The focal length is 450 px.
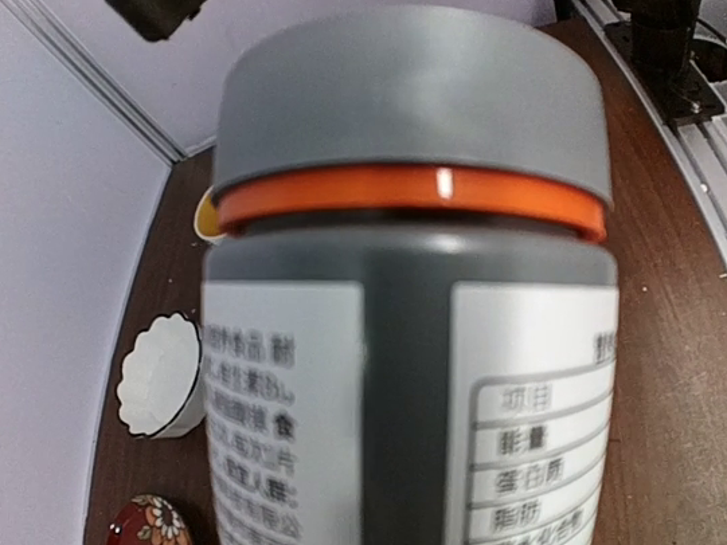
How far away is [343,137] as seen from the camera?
0.149 feet

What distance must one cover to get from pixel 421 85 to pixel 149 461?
0.513 meters

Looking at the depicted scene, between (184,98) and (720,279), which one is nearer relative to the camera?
(720,279)

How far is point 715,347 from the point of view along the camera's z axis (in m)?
0.251

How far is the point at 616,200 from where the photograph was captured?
348 millimetres

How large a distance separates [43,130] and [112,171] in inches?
5.57

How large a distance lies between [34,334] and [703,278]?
28.49 inches

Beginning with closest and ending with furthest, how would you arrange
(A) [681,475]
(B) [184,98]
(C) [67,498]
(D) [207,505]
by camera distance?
1. (A) [681,475]
2. (D) [207,505]
3. (C) [67,498]
4. (B) [184,98]

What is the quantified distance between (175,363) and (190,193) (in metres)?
0.310

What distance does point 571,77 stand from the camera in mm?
49

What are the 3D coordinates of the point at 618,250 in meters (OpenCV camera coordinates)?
(0.205, -0.020, 0.325)

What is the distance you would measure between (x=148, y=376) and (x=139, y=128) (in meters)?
0.482

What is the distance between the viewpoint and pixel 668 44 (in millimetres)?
343

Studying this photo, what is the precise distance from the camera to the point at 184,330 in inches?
18.05

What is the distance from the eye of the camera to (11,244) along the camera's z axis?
0.478 metres

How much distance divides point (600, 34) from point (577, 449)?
0.595m

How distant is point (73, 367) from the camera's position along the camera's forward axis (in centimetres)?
52.3

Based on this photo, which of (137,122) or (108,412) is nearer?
(108,412)

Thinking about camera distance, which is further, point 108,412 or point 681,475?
point 108,412

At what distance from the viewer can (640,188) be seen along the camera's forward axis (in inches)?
13.45

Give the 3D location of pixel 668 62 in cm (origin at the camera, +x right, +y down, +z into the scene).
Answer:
(31.0, -22.6, 36.2)

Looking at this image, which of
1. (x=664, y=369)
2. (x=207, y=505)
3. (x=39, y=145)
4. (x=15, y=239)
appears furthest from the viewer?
(x=39, y=145)

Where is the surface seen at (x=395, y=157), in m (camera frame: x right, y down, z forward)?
(0.003, -0.012, 0.045)
